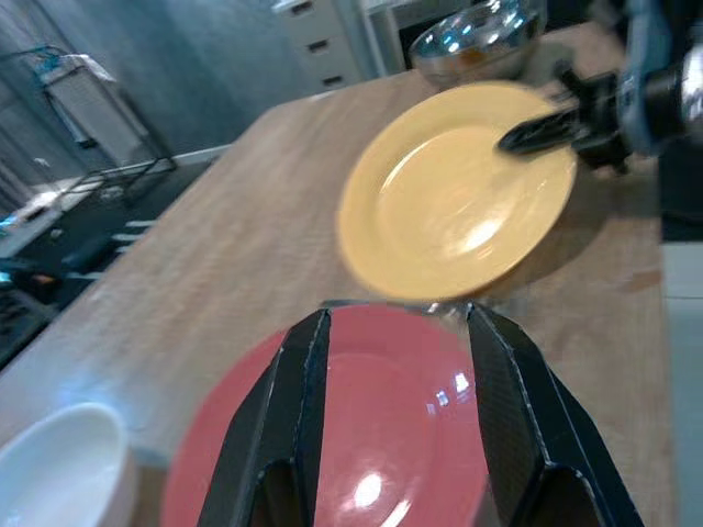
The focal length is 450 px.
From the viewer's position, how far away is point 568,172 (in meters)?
0.33

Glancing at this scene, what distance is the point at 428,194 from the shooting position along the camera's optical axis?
414 millimetres

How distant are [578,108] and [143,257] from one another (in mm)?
582

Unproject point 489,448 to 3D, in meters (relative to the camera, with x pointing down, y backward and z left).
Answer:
(0.037, -0.086, -0.027)

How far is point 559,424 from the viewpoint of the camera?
0.230 ft

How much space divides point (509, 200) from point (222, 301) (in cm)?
30.5

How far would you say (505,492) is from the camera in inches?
2.97

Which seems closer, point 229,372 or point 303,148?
point 229,372

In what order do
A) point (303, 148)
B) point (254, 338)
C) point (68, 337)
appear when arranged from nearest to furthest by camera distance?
point (254, 338), point (68, 337), point (303, 148)

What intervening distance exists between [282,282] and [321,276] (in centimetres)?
4.8

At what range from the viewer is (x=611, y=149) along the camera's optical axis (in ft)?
1.09

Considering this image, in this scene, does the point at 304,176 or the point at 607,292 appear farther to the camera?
the point at 304,176

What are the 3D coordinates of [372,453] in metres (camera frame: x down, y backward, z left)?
(0.118, -0.268, -0.012)

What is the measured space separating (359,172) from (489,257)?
7.21 inches

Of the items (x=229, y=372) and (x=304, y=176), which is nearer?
(x=229, y=372)

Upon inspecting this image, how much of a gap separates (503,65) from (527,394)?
56.7 cm

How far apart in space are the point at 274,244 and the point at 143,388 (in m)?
0.20

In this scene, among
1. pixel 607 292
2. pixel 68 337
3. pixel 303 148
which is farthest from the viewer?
pixel 303 148

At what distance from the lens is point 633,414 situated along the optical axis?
0.24m

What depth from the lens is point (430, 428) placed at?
10.45 inches

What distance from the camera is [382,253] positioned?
1.296ft

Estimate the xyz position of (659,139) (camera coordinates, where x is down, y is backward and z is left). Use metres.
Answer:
(-0.085, -0.315, -0.219)

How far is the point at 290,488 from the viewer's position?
0.07 m
